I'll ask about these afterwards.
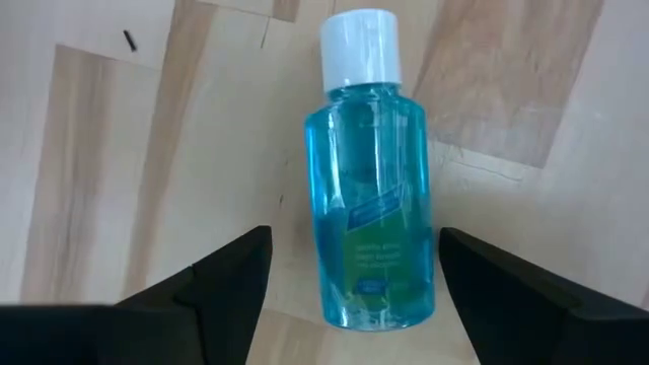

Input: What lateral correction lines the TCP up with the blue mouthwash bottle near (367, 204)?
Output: right 0.1 centimetres
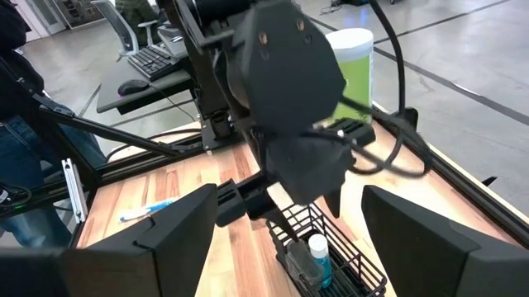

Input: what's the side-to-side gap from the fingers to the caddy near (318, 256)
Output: right 5.5 centimetres
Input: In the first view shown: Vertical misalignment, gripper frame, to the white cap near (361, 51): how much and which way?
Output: up 5.8 centimetres
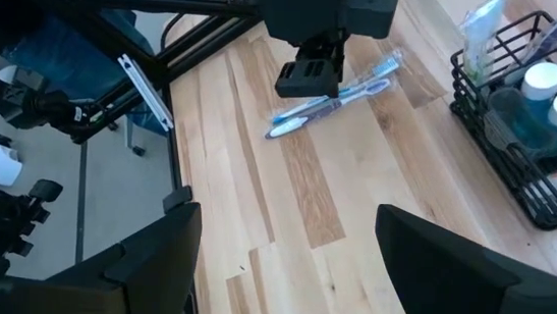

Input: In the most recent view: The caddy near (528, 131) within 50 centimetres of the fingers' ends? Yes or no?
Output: yes
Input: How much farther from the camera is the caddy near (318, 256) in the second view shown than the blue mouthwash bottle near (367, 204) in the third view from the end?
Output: 24.0 centimetres
